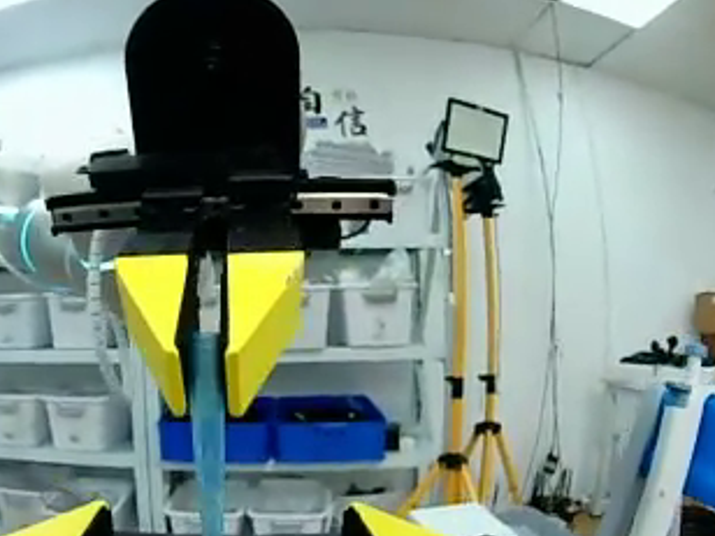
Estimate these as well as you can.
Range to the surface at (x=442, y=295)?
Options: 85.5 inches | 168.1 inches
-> 85.5 inches
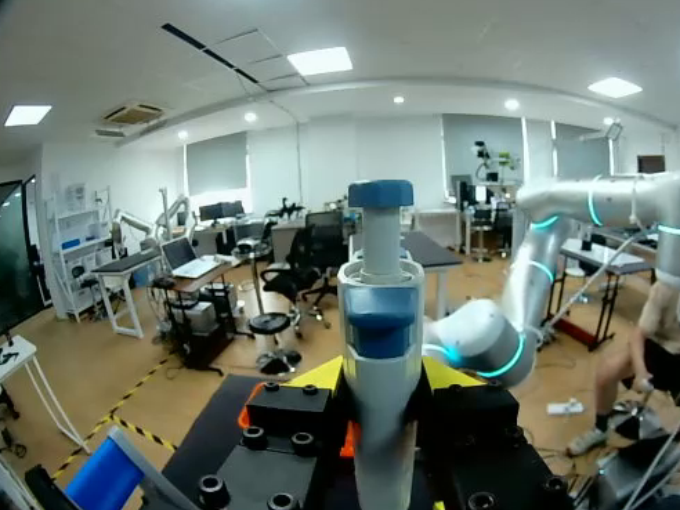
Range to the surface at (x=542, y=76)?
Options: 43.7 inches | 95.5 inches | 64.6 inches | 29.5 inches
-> 95.5 inches
